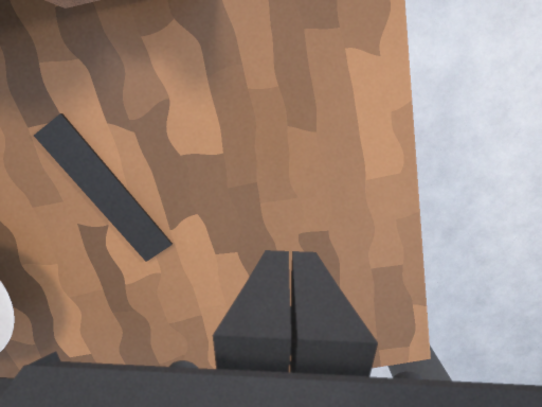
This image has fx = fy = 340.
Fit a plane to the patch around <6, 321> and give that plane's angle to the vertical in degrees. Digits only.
48
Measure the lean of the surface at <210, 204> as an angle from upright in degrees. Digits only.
90
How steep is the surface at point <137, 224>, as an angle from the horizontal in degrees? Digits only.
0
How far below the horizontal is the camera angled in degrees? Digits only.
71
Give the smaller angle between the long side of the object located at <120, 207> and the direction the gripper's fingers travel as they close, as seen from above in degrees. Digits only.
55
